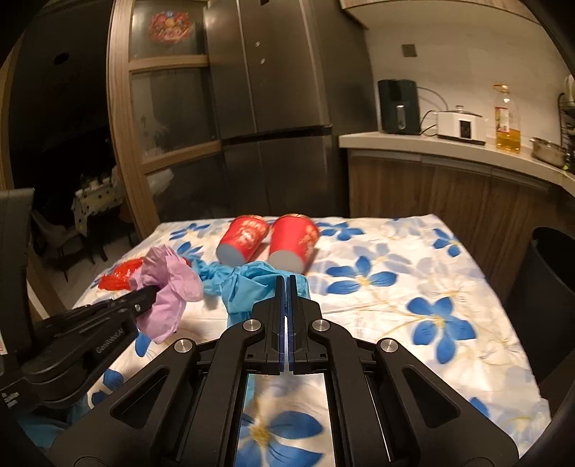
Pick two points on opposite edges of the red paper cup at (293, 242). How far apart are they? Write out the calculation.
True span: about 6.2 cm
Edges: (271, 238), (314, 247)
Apparent span = sqrt((314 - 271)^2 + (247 - 238)^2) = 44 px
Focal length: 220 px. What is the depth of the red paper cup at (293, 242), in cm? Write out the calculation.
Depth = focal length * true span / apparent span = 220 * 6.2 / 44 = 31.0 cm
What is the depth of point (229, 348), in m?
0.068
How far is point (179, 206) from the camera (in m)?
1.208
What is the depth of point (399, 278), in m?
0.271
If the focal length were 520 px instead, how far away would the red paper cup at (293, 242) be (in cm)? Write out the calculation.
Depth = focal length * true span / apparent span = 520 * 6.2 / 44 = 73.3 cm
